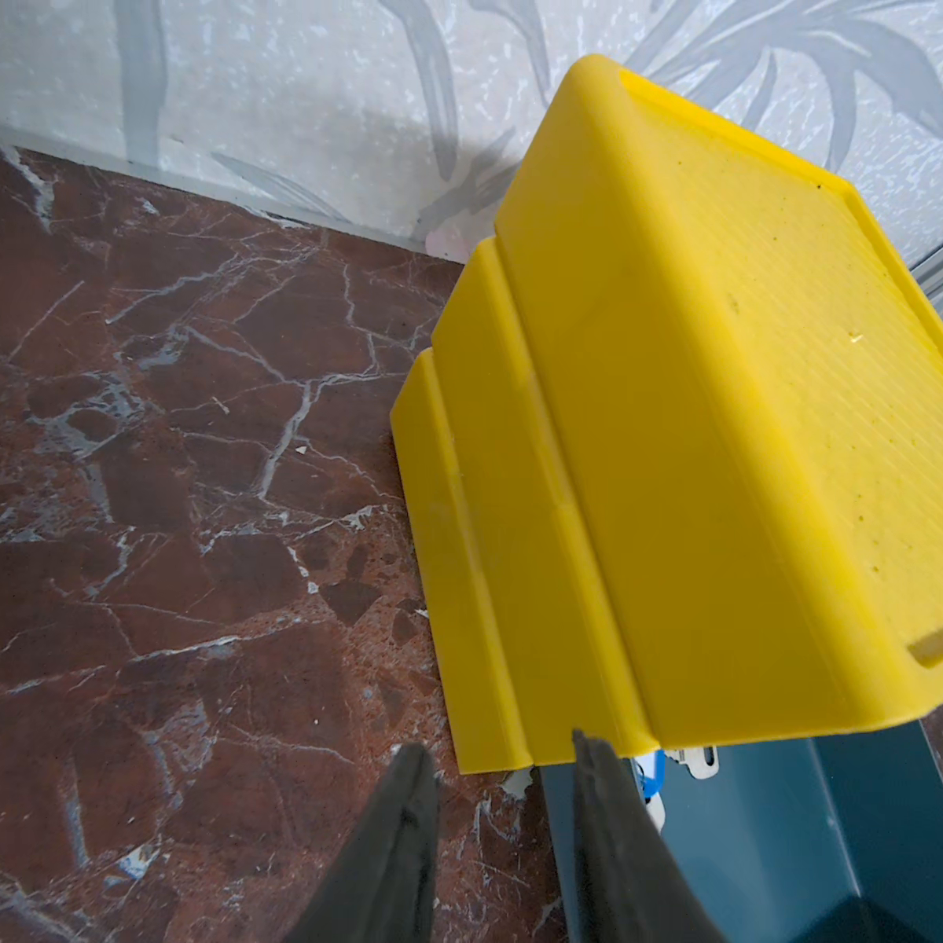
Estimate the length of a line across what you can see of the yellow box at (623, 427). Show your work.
Physical size ≈ 19.5 cm
Opposite edges: (496, 236), (827, 733)
Size in the image = sqrt((827 - 496)^2 + (733 - 236)^2) = 597 px
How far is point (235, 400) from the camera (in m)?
0.31
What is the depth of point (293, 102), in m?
0.36
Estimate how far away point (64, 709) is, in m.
0.22
